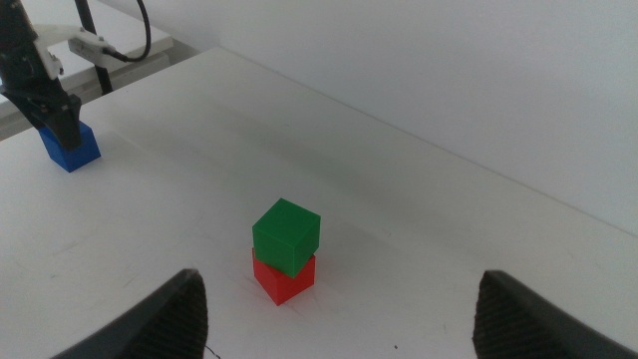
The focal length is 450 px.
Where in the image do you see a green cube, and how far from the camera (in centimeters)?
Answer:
x=286, y=234, 44.2 cm
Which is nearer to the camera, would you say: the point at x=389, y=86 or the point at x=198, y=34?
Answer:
point at x=389, y=86
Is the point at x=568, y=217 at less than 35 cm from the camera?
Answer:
no
